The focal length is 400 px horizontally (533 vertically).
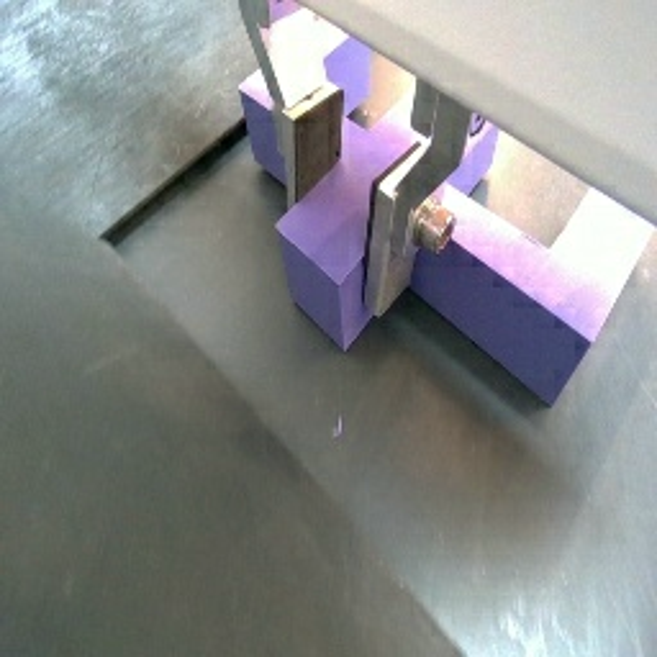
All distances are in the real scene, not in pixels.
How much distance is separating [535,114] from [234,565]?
8.2 cm

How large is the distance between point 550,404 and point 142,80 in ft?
0.664

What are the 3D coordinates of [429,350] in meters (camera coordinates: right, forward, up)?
(0.040, 0.146, -0.005)

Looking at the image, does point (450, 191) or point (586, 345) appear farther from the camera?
point (450, 191)

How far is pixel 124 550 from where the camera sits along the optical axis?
72 millimetres

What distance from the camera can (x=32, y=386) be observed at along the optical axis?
3.55 inches

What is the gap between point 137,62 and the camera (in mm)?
190

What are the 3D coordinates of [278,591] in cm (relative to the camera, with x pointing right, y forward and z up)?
(-0.9, 8.2, -4.0)

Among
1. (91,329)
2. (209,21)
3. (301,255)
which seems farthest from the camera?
(209,21)

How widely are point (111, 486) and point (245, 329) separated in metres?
0.082

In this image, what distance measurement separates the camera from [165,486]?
88mm

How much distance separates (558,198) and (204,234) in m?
0.159

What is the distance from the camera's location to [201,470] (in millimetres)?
98

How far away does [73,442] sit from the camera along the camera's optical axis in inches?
3.32

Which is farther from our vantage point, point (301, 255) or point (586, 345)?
point (301, 255)

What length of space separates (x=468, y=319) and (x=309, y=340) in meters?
0.058

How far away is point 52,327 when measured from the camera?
0.110 m

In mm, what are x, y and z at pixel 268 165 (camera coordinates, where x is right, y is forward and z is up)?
(-25, 192, 60)

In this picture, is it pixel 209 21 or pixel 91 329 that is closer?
pixel 91 329

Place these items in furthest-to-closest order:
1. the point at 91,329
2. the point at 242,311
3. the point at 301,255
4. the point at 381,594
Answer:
the point at 242,311, the point at 301,255, the point at 91,329, the point at 381,594

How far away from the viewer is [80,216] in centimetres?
17.8

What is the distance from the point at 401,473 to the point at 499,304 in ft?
0.173

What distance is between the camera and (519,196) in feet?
0.582
